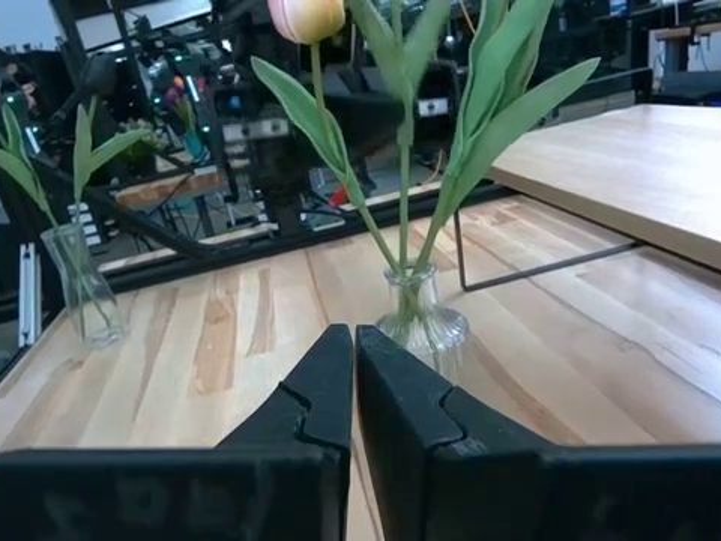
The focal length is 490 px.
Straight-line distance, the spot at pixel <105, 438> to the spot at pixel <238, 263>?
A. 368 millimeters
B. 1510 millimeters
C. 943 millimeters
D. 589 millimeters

A.

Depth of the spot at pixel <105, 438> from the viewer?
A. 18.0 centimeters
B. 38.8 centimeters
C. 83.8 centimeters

B.

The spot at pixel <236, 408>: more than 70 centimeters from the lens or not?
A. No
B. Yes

A.

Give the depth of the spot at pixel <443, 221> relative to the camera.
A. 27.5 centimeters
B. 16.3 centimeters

A.

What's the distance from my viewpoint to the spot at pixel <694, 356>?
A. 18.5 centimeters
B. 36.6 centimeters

B.

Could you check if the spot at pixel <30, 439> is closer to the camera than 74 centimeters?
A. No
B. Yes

B.

